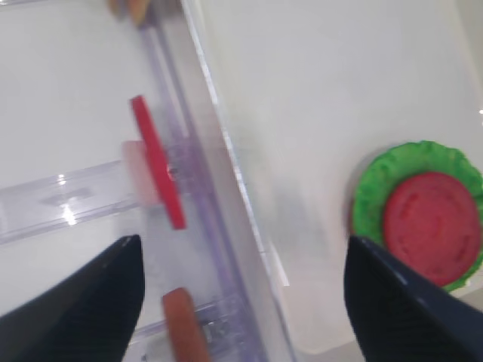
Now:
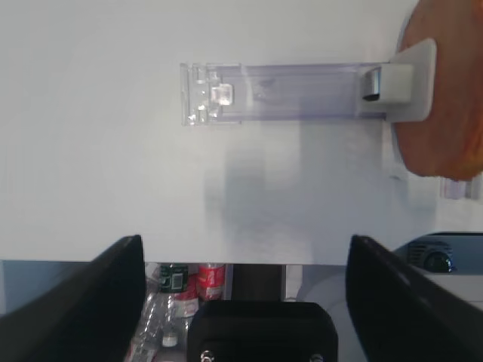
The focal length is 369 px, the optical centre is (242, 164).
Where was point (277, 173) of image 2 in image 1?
out of view
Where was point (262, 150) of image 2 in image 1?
out of view
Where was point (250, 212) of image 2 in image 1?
out of view
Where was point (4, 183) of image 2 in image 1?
out of view
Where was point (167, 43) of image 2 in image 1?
out of view
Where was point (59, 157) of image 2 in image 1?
out of view
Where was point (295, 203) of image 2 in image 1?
out of view
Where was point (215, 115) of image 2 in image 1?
out of view
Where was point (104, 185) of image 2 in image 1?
out of view
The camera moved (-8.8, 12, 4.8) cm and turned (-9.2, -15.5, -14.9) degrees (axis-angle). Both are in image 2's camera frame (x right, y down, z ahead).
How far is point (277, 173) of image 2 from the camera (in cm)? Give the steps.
In image 1: out of view, so can't triangulate
Depth ~ 23.9 cm
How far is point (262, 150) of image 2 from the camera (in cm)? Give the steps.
In image 1: out of view, so can't triangulate
Depth ~ 23.7 cm
